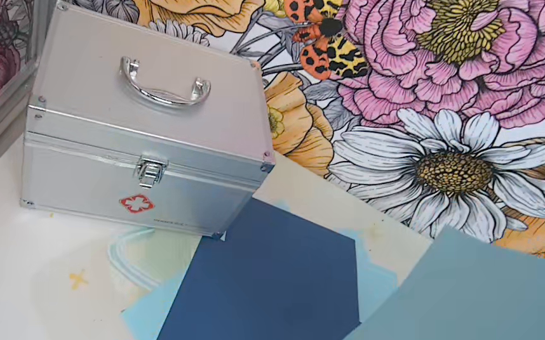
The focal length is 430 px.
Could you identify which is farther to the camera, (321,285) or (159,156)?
(321,285)

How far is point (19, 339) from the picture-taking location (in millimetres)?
383

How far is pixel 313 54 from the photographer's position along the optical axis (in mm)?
594

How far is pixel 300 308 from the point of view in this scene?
0.563 metres

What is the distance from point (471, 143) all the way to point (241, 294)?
0.381 m

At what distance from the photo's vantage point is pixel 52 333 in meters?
0.400

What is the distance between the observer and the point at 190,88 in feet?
1.498

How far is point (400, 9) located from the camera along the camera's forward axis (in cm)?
53.8

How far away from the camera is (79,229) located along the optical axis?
47.5 cm

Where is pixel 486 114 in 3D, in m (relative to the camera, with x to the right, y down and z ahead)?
(0.278, -0.068, 0.612)

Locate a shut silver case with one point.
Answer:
(144,143)

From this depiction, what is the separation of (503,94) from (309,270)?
32.8 cm

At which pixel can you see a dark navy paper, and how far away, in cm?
(255, 299), 53.7 cm

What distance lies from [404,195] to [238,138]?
382mm

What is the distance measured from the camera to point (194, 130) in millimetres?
428

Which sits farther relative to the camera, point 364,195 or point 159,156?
point 364,195

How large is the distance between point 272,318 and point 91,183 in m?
0.269

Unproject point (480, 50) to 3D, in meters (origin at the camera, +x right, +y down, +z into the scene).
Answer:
(0.246, -0.134, 0.557)

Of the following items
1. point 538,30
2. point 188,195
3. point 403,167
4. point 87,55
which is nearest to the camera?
point 87,55
